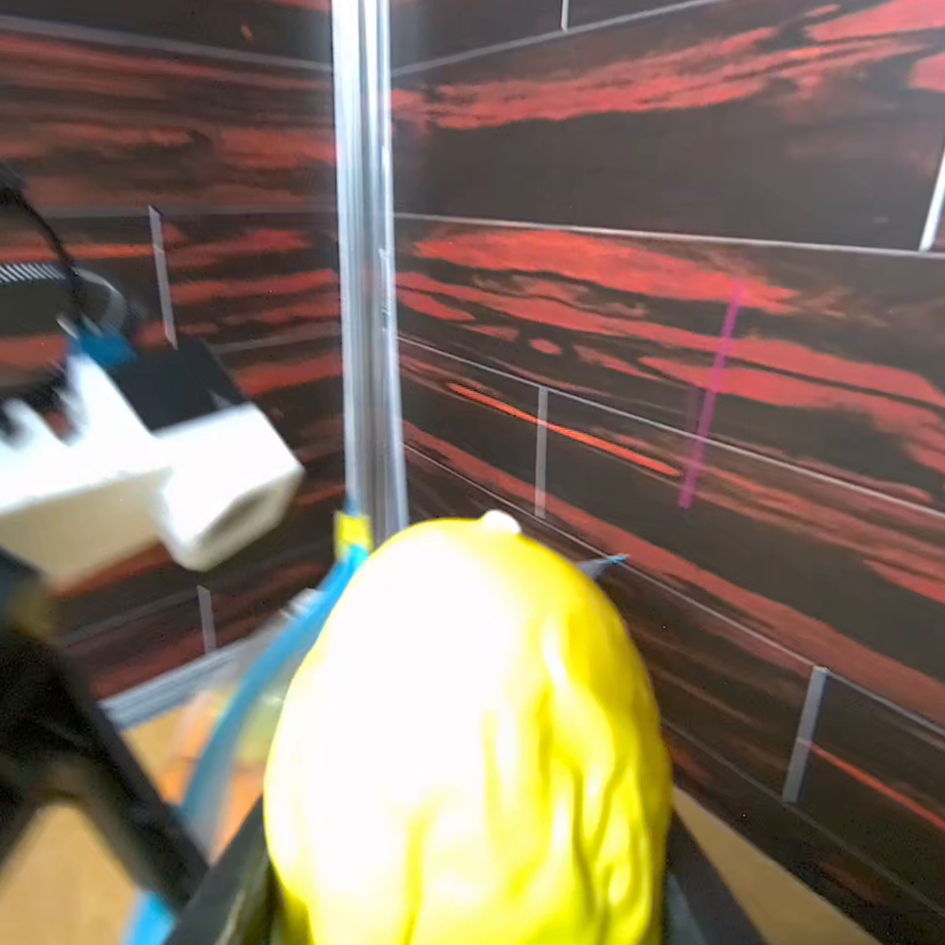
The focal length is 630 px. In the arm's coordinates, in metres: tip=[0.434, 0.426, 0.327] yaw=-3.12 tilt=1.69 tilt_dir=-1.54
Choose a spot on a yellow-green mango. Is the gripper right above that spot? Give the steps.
Yellow-green mango: at (467, 758)
Spot straight below the gripper: (436, 818)
Offset right in the image ≈ 0.004 m
Offset up in the image ≈ -0.017 m (as if seen from straight overhead; perspective puts the point's pixel above the landing spot)
Image right, in the arm's axes = (cos(yaw), sin(yaw)) = (cos(-3.12), sin(-3.12)) = (-1.000, -0.022)
Image up, in the arm's axes = (-sin(yaw), cos(yaw)) = (0.022, -1.000)
Move = offset right × image right + offset up × image up = 0.004 × (-1.000, -0.022) + (-0.017) × (0.022, -1.000) = (-0.004, 0.017) m
New position = tip + move = (0.434, 0.426) + (-0.004, 0.017) = (0.430, 0.443) m
Length of the move = √((-0.004)² + 0.017²) = 0.017 m
Lined up (within 0.02 m)? 0.017 < 0.02, so yes
